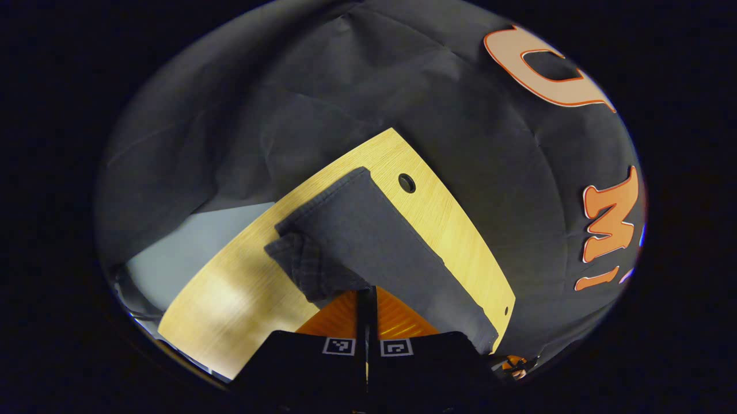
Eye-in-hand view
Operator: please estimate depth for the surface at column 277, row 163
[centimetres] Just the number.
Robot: 59.7
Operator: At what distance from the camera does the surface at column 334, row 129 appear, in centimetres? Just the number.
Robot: 52.4
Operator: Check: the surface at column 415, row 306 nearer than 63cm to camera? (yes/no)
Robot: yes
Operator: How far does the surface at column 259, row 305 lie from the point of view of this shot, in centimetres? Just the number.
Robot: 17.1
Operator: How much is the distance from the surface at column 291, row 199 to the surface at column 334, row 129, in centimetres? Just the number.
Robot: 38.5
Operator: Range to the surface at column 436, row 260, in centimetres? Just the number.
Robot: 36.6
